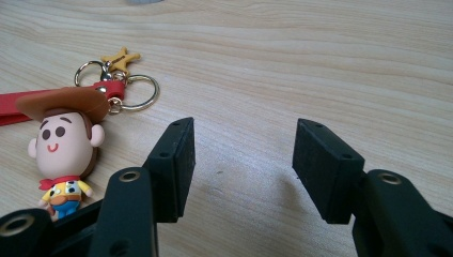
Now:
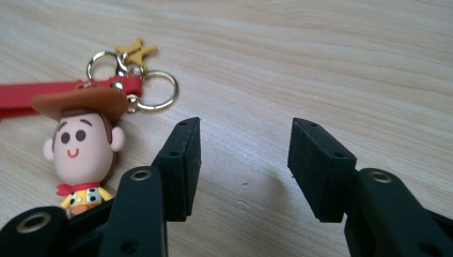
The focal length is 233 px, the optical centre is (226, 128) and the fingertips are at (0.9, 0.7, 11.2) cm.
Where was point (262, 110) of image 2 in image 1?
[237, 104]
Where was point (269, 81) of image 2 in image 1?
[245, 78]
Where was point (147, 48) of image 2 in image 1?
[131, 56]
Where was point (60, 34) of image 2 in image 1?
[53, 50]
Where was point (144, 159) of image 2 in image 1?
[125, 154]
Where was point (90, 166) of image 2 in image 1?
[69, 160]
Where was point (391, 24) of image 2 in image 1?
[366, 18]
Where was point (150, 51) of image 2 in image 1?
[133, 58]
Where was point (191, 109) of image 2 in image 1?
[171, 108]
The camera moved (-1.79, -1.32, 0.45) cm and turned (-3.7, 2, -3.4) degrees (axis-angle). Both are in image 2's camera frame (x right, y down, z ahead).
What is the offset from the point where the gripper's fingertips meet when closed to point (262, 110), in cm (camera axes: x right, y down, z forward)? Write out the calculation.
Match in image 1: (237, 104)
Lens distortion: small
With the camera's turn undone = (237, 104) rotated by (3.7, -2, 3.4) degrees = (231, 89)
Shift in x = 231 - 262 = -31 px
Pixels from centre = 231 - 226 = 5 px
Depth = (focal length × move right - pixels from centre × move ahead) / shift = (233 × (-1.79) - 5 × 0.45) / (-31) = (-417.07 - 2.25) / (-31) = -419.32 / (-31) = 13.5 cm
Right of the camera = (x - centre x) × depth / focal length = (262 - 226) × 13.5 / 233 = 2.1 cm
Down from the camera = (y - centre y) × depth / focal length = (110 - 128) × 13.5 / 233 = -1.0 cm
From the fingertips = (right, down, depth) - fingertips = (2.1, -1.0, 13.5) - (0.9, 0.7, 11.2) = (1.2, -1.7, 2.3) cm
Is that point where the fingertips would close? no
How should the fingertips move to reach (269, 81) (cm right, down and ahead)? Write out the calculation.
Match in image 1: (245, 78)
Lens distortion: small
With the camera's turn undone = (245, 78) rotated by (3.7, -2, 3.4) degrees = (240, 63)
Shift in x = 240 - 269 = -29 px
Pixels from centre = 240 - 226 = 14 px
Depth = (focal length × move right - pixels from centre × move ahead) / shift = (233 × (-1.79) - 14 × 0.45) / (-29) = (-417.07 - 6.3) / (-29) = -423.37 / (-29) = 14.6 cm
Right of the camera = (x - centre x) × depth / focal length = (269 - 226) × 14.6 / 233 = 2.7 cm
Down from the camera = (y - centre y) × depth / focal length = (81 - 128) × 14.6 / 233 = -2.9 cm
From the fingertips = (right, down, depth) - fingertips = (2.7, -2.9, 14.6) - (0.9, 0.7, 11.2) = (1.8, -3.6, 3.4) cm
Is that point where the fingertips would close? no
